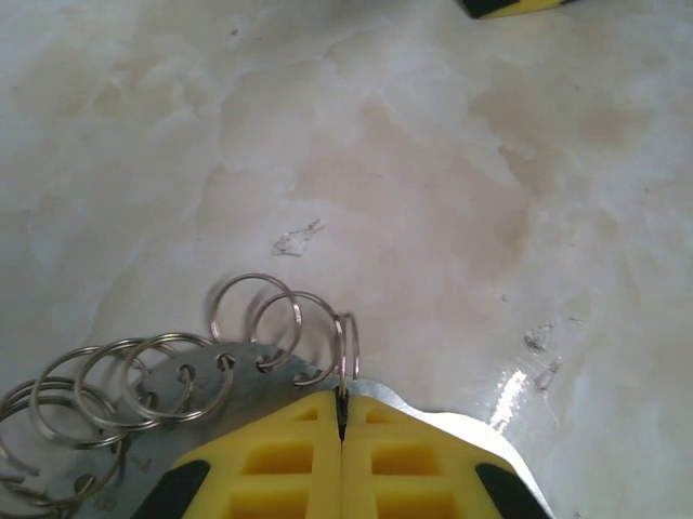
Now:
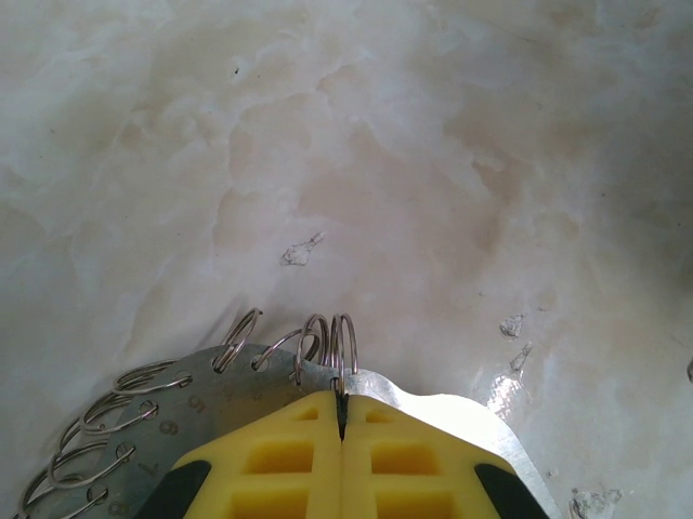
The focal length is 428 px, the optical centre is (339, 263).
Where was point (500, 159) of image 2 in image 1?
[531, 145]
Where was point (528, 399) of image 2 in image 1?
[555, 424]
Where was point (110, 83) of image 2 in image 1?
[88, 39]
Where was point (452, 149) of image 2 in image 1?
[476, 131]
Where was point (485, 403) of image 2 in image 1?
[504, 427]
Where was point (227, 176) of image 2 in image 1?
[217, 150]
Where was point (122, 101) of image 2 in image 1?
[101, 59]
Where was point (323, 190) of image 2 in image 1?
[326, 171]
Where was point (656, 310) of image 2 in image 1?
out of view
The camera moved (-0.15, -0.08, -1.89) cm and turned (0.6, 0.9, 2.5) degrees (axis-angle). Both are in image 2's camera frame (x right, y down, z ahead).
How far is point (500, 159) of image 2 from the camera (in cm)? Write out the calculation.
Match in image 1: (531, 145)
Lens distortion: small
Without the rotation = (531, 145) rotated by (-0.6, -0.9, -2.5) degrees = (517, 143)
Parallax in x = 517 − 500 = 17 px
Pixels from centre = 517 − 339 = 178 px
Depth = (focal length × move right − pixels from centre × move ahead) ÷ parallax = (428 × (-0.15) − 178 × (-1.89)) ÷ 17 = (-64.2 − (-336.42)) ÷ 17 = 272.22 ÷ 17 = 16.0 cm
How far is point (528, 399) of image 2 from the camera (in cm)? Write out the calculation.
Match in image 1: (555, 424)
Lens distortion: small
Without the rotation = (555, 424) rotated by (-0.6, -0.9, -2.5) degrees = (554, 418)
Parallax in x = 554 − 528 = 26 px
Pixels from centre = 554 − 339 = 215 px
Depth = (focal length × move right − pixels from centre × move ahead) ÷ parallax = (428 × (-0.15) − 215 × (-1.89)) ÷ 26 = (-64.2 − (-406.35)) ÷ 26 = 342.15 ÷ 26 = 13.2 cm
